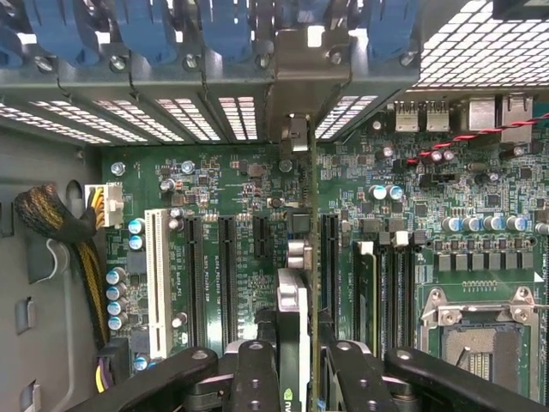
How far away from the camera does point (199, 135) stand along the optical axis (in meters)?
0.17

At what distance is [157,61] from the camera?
0.303ft

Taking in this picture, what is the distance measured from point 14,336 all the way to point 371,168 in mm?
198

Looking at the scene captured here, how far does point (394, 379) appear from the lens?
0.314 feet

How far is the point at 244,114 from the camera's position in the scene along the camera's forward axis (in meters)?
0.13

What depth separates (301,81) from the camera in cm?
9.8

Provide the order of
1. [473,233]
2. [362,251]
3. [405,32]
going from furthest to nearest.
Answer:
1. [473,233]
2. [362,251]
3. [405,32]

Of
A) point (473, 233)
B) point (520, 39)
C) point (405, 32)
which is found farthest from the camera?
point (473, 233)

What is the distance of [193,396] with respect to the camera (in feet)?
0.30

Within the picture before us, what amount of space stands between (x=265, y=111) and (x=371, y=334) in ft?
0.49

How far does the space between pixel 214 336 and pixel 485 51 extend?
0.20m

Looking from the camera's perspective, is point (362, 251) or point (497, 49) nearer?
point (497, 49)

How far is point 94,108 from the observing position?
0.12 meters

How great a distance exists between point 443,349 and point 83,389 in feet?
0.71

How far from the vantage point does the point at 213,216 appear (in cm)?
20.6

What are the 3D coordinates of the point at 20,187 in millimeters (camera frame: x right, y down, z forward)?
(-110, -10, 145)

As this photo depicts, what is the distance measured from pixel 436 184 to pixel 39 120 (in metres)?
0.20

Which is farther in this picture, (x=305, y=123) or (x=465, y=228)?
(x=465, y=228)

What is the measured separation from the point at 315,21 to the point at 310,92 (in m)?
0.02

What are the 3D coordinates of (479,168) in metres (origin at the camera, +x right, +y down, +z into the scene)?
(0.128, -0.026, 0.208)

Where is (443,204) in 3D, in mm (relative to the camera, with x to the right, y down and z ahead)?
(106, -3, 209)

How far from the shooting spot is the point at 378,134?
0.675 ft
